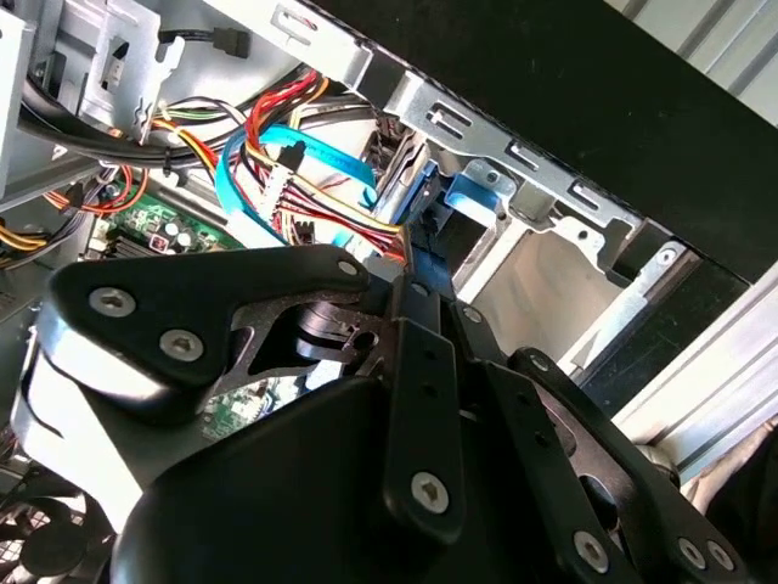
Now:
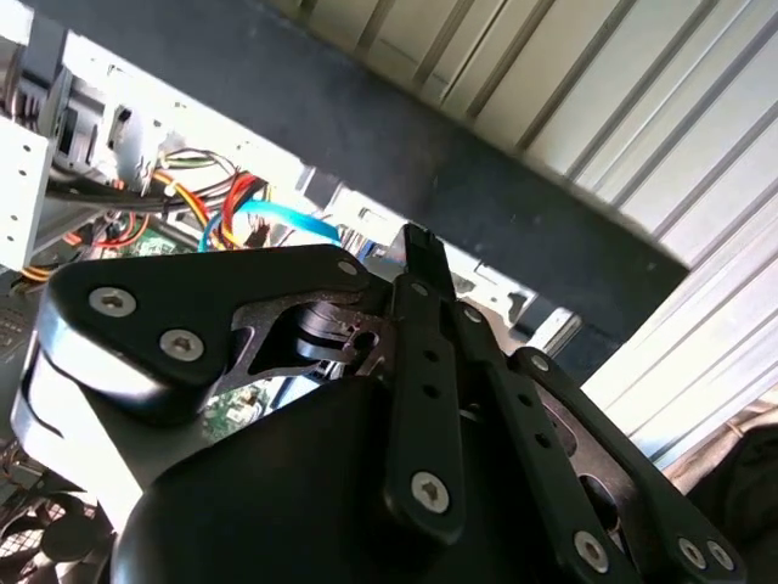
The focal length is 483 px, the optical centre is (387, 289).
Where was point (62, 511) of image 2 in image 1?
[46, 519]
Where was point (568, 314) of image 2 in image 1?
[679, 251]
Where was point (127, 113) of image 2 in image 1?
[123, 47]
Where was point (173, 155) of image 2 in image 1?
[175, 105]
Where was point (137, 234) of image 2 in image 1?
[134, 198]
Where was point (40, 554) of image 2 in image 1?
[20, 568]
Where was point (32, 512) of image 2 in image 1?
[11, 520]
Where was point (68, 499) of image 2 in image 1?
[54, 505]
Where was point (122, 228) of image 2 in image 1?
[116, 193]
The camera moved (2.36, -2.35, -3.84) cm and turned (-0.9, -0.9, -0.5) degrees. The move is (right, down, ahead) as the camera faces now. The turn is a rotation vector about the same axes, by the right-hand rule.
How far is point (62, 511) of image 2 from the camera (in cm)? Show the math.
Same point in image 1: (46, 519)
Lens distortion: small
With the camera's turn undone = (46, 519) rotated by (0.9, 0.9, 0.5) degrees = (58, 504)
Shift in y = 504 - 511 = -7 px, too small to triangulate
Depth ≈ 38.4 cm
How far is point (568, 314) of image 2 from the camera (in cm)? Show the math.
Same point in image 1: (679, 251)
Lens distortion: small
With the camera's turn undone = (679, 251) rotated by (0.9, 0.9, 0.5) degrees = (690, 246)
Shift in x = 690 - 568 = 122 px
Pixels from centre = 690 - 387 = 303 px
Depth = (focal length · move right - pixels from centre · move ahead) / shift = (483 · 2.36 - 303 · (-3.84)) / 122 = (1139.88 - (-1163.52)) / 122 = 2303.4 / 122 = 18.9 cm
